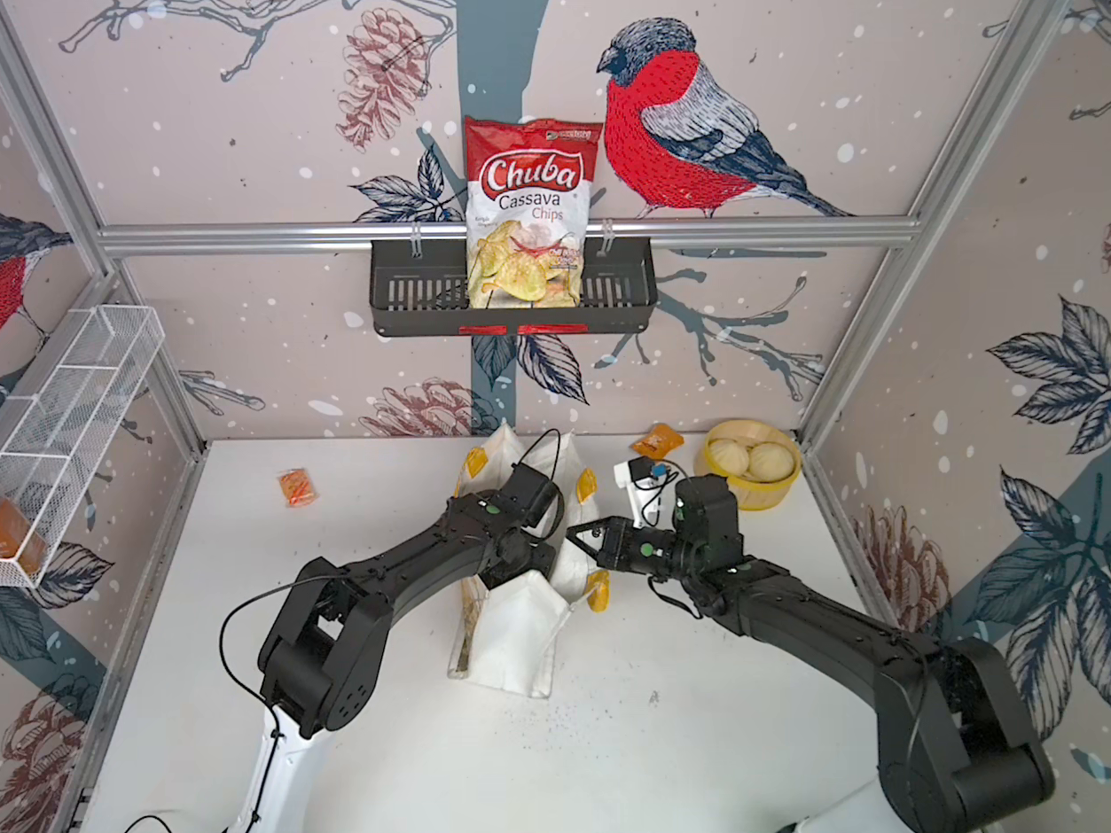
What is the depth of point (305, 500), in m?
1.14
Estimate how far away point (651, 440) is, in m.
1.20
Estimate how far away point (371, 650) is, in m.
0.54
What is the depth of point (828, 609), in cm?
57.8
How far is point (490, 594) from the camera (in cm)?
75.7
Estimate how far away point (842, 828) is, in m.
0.59
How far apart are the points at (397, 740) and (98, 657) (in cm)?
47.9
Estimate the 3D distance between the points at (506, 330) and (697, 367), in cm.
44.5
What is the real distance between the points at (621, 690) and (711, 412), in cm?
60.1
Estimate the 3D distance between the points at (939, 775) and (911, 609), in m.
0.67
